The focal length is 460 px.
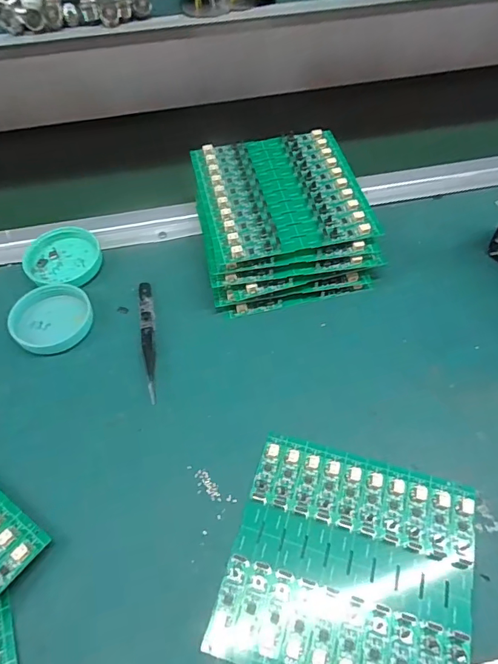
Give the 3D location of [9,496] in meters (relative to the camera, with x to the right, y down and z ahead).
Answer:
(-0.155, 0.107, 0.296)

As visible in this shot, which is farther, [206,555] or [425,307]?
[425,307]

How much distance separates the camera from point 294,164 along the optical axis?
16.10 inches

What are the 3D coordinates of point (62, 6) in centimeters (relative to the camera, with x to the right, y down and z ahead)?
(-28.7, -50.0, 70.2)

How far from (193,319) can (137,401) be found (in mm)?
84

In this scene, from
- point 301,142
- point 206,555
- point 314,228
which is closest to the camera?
point 206,555

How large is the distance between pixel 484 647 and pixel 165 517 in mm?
196

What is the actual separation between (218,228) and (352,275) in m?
0.12

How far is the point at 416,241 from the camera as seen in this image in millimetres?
436

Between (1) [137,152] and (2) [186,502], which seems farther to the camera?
(1) [137,152]

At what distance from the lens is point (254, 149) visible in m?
0.43

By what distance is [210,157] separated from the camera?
413 millimetres

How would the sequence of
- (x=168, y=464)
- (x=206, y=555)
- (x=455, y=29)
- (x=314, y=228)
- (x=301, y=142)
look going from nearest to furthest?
(x=206, y=555) → (x=168, y=464) → (x=314, y=228) → (x=301, y=142) → (x=455, y=29)

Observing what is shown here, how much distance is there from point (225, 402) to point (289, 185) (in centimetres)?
19.7

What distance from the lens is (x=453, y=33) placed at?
594 millimetres

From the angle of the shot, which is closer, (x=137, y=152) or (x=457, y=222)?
(x=457, y=222)

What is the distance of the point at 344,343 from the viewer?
1.224 feet

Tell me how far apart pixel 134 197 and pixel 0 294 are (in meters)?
0.43

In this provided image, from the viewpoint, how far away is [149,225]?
457 mm

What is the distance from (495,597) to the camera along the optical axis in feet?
0.87

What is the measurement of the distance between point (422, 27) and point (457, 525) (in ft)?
1.97

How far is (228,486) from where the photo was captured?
0.31m

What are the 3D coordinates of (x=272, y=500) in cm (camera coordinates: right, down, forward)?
(1.6, 11.0, 29.9)
